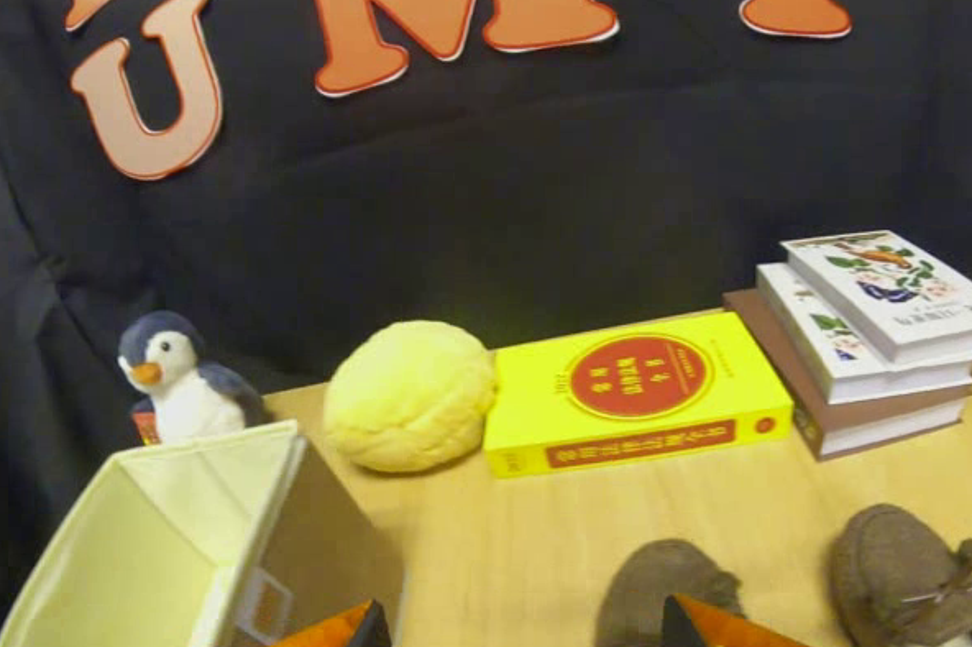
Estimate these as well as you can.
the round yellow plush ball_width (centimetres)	14.9
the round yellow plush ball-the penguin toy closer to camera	round yellow plush ball
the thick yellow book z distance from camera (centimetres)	47.2
